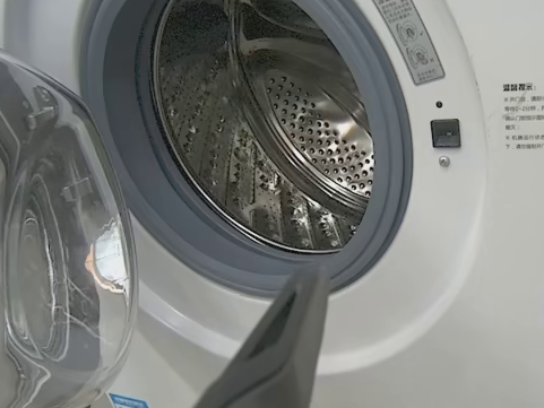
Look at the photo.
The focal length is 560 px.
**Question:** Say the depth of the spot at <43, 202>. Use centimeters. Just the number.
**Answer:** 38.4

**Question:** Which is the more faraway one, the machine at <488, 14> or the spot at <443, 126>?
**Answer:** spot at <443, 126>

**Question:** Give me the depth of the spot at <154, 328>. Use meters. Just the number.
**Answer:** 0.651

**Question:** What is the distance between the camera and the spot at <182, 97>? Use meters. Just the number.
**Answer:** 0.635

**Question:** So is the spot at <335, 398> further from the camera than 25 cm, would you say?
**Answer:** yes

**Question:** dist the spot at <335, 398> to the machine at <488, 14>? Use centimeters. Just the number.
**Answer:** 39.2

